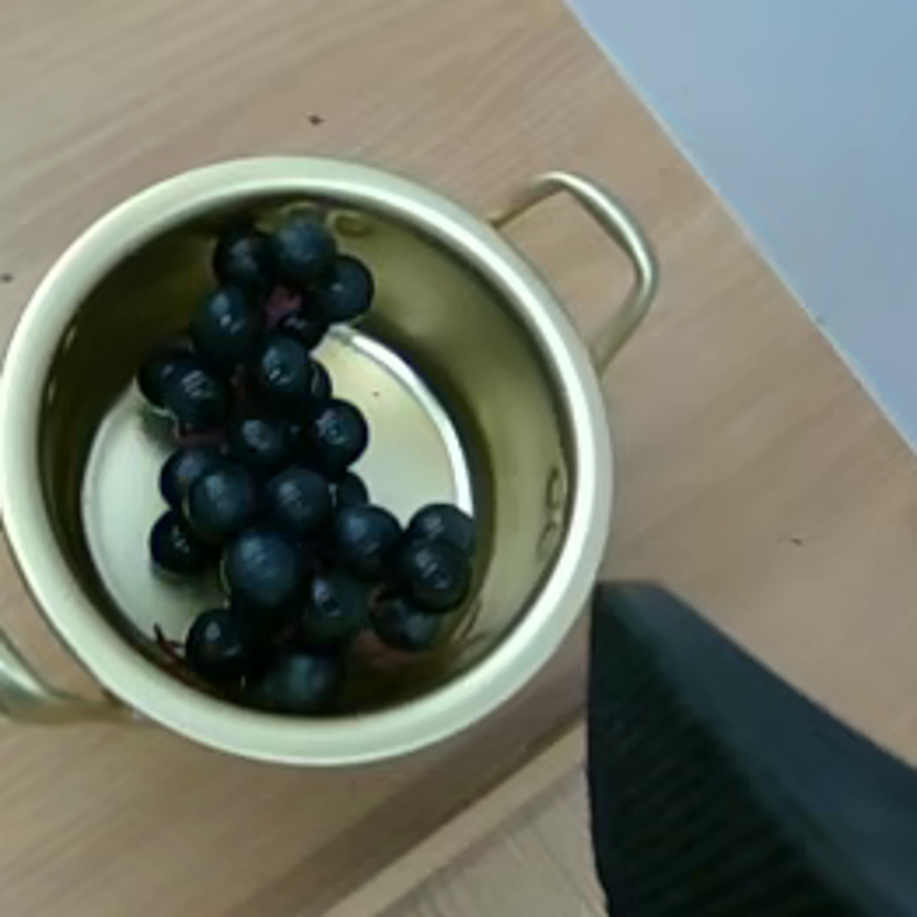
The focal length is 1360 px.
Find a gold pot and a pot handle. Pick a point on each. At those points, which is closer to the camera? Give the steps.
Gold pot: at (470, 372), depth ~ 42.1 cm
Pot handle: at (610, 215), depth ~ 38.2 cm
Depths: 38.2 < 42.1
Closer to the camera: pot handle
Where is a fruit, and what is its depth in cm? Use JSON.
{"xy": [337, 435], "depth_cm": 38.2}
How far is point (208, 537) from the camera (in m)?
0.37
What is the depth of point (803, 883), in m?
0.07
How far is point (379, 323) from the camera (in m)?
0.43
